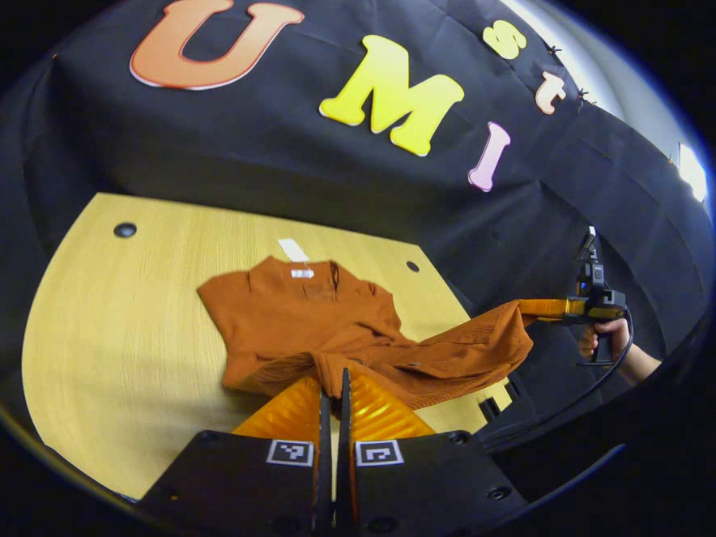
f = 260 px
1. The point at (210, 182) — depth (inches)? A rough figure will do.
20 inches
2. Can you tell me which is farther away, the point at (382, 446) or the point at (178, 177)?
the point at (178, 177)
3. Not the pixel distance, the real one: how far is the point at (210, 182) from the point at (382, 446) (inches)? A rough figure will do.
25 inches
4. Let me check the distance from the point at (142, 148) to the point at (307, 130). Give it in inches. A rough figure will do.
15 inches
